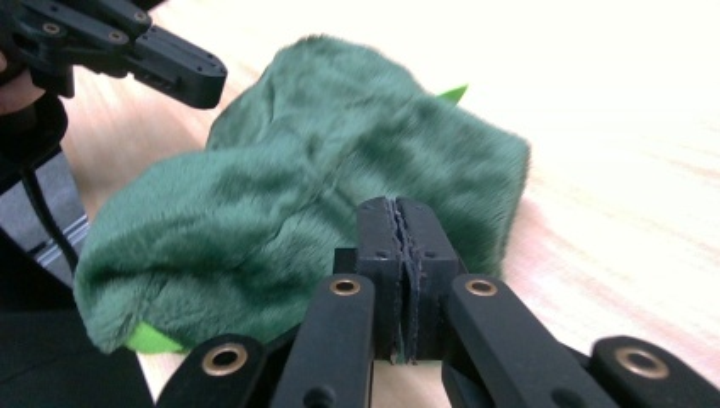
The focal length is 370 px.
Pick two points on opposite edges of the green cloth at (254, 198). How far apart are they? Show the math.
True span ≈ 12.6 cm
Opposite edges: (85, 246), (499, 129)
Span in the image = √((499 − 85)² + (246 − 129)²) = 430 px
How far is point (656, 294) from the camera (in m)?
0.135
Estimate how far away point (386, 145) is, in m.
0.112
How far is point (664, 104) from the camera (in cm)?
17.9
